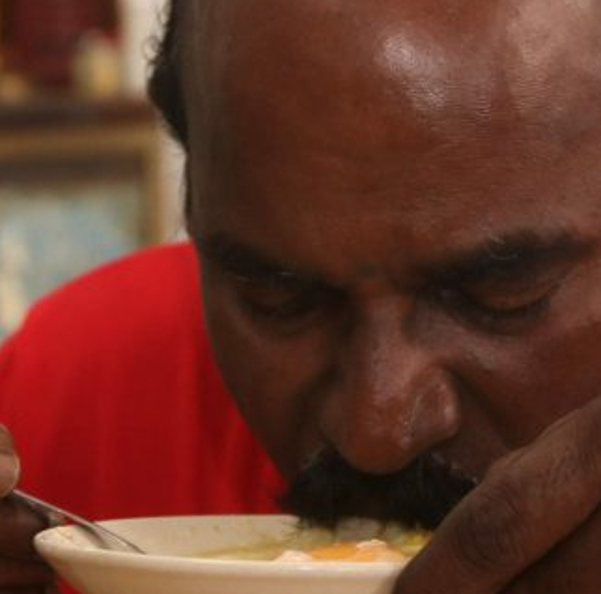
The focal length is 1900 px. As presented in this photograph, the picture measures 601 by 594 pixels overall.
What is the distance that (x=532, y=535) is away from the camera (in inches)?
38.3

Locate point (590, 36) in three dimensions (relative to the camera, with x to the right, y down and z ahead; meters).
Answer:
(0.19, -0.17, 1.25)

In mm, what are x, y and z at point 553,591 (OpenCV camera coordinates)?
(134, 156, 997)

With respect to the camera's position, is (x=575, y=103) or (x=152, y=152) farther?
(x=152, y=152)

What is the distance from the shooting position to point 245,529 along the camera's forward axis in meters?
1.32

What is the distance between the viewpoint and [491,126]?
1218mm

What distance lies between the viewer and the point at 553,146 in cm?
124

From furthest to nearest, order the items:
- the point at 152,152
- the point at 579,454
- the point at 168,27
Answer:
the point at 152,152
the point at 168,27
the point at 579,454

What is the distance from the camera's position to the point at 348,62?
1.23 metres

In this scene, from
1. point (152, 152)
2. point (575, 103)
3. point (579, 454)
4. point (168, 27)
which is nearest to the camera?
point (579, 454)

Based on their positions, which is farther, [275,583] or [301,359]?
[301,359]

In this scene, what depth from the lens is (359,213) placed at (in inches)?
48.4

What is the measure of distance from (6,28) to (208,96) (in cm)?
437

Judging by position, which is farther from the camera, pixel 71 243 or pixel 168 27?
pixel 71 243

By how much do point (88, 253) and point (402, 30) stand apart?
13.4 feet

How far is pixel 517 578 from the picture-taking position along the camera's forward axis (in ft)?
3.34

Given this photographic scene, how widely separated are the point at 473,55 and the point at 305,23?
0.37 ft

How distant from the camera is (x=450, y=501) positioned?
123 centimetres

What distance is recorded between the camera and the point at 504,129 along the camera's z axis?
1.22 metres

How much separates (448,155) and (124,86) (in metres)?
4.22

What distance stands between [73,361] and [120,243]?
3.56 meters

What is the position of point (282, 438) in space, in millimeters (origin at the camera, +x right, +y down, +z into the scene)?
(-13, 101, 1358)

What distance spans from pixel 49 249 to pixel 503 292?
409 centimetres
